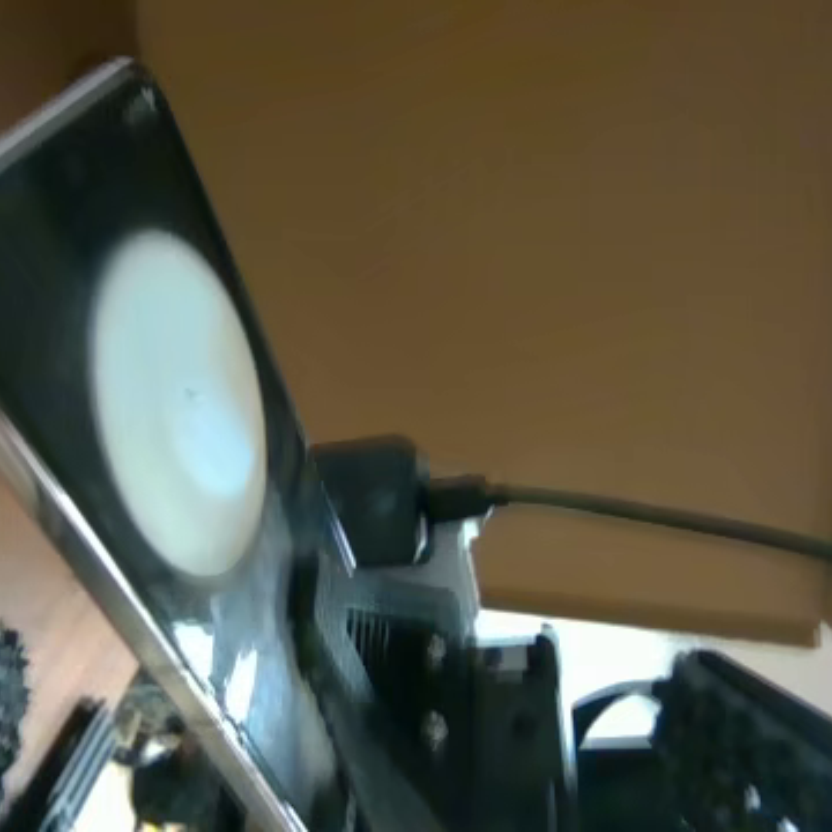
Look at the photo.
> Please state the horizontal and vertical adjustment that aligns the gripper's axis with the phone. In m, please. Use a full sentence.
You point straight at the phone after moving 0.034 m to the left and 0.052 m up.
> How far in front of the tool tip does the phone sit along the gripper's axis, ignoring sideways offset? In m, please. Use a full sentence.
The forward distance from the fingertips along the approach axis to the phone is 0.017 m.
